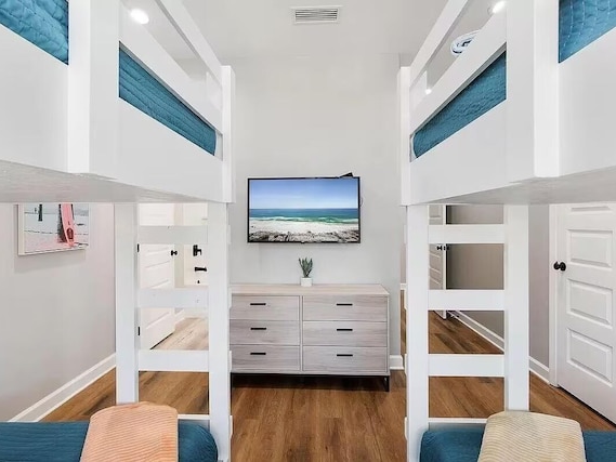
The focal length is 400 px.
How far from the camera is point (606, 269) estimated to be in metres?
2.43

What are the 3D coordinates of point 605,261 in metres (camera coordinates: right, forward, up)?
(1.81, 2.44, -0.18)

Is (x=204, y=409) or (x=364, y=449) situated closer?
(x=364, y=449)

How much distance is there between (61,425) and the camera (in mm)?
1493

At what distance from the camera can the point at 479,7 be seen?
270cm

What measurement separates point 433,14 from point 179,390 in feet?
10.5

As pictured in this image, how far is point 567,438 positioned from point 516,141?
109 centimetres

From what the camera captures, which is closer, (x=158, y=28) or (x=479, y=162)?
(x=479, y=162)

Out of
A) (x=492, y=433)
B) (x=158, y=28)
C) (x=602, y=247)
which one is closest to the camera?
(x=492, y=433)

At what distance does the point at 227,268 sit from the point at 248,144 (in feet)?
6.43

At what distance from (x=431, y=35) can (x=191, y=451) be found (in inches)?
63.9

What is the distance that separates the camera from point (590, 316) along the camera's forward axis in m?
2.57

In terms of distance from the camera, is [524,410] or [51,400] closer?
[524,410]

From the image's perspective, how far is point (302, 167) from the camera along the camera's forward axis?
346cm

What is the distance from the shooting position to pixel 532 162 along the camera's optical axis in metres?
0.59

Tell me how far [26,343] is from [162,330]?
5.69ft

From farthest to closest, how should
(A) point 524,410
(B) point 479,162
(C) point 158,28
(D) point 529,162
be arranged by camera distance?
(C) point 158,28, (A) point 524,410, (B) point 479,162, (D) point 529,162

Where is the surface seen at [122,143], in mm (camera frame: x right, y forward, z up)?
(-337, 726, 160)

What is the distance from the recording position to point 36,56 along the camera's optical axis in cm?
52

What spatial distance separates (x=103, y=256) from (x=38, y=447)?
6.68 feet

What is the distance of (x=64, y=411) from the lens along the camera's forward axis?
2.56 m

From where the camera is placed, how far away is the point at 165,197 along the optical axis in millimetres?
1288

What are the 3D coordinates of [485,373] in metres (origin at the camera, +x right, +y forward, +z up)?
(0.68, 1.54, -0.55)
